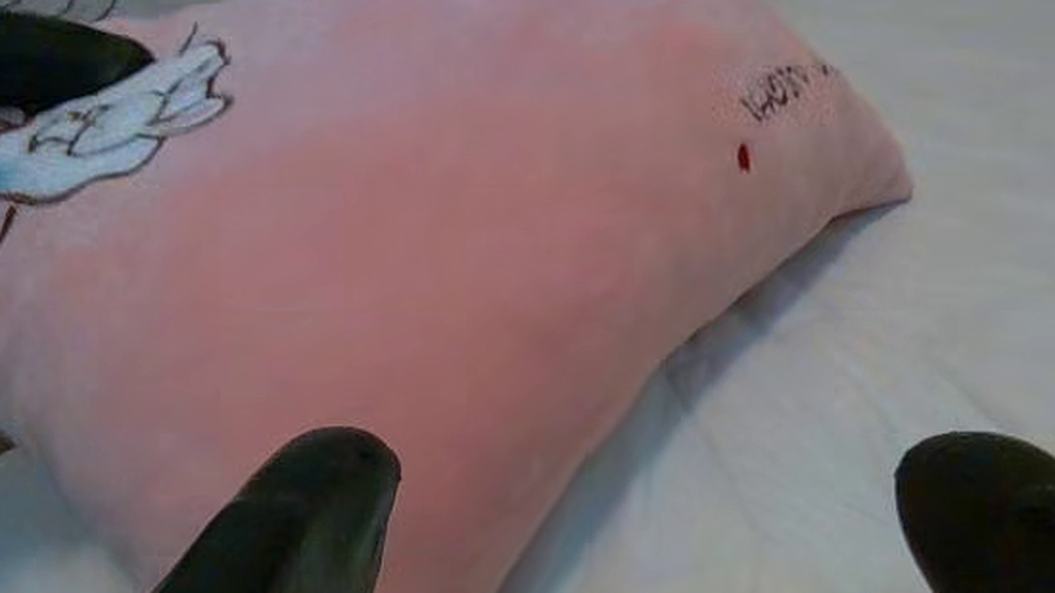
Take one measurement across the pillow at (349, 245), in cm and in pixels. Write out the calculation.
Actual span ≈ 20.2 cm
Endpoints: (146, 67), (586, 453)
Span in the image = √((586 - 146)² + (453 - 67)²) = 585 px
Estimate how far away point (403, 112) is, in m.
0.258
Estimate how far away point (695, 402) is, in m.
0.310
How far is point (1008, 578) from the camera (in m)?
0.079
